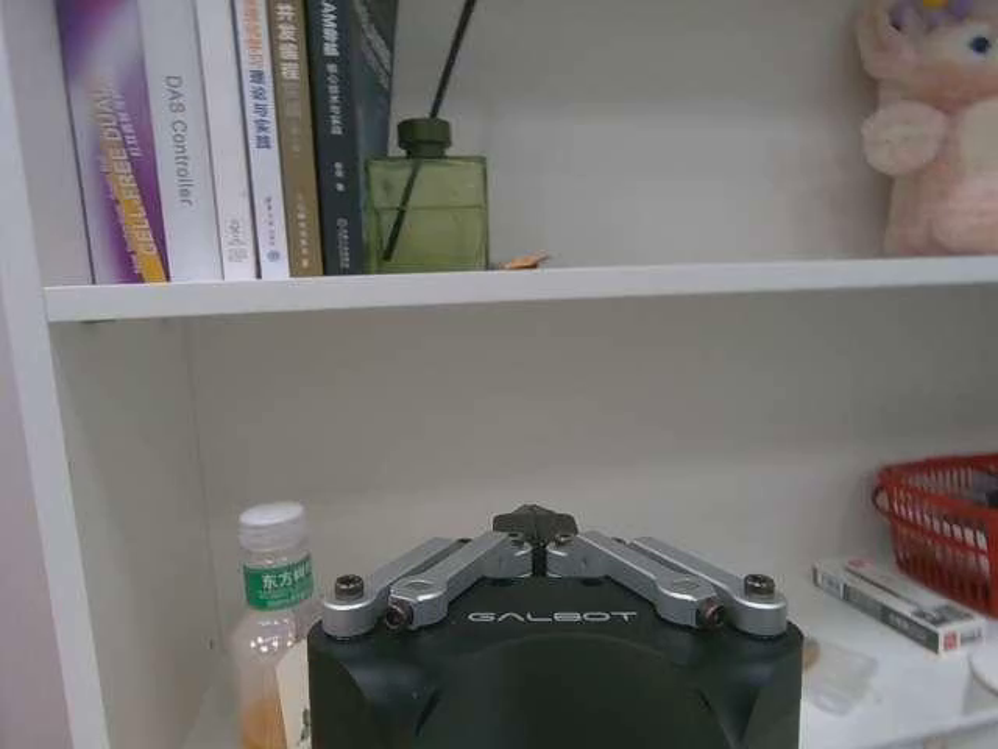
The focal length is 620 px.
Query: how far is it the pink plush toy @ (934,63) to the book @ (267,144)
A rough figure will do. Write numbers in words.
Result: Six hundred seventeen millimetres.
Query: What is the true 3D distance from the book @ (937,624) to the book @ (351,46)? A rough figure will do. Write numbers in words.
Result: Six hundred seventy-three millimetres.
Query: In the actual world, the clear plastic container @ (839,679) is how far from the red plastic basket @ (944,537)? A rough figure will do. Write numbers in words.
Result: Two hundred twenty-eight millimetres.
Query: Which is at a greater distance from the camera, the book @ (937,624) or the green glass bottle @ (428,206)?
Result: The book.
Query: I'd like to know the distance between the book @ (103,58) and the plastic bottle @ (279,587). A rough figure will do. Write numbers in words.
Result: Three hundred twenty-nine millimetres.
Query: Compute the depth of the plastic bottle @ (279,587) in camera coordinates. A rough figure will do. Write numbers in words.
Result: Three hundred seventy-six millimetres.
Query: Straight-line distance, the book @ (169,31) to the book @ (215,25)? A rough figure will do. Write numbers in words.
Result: Twenty-eight millimetres.
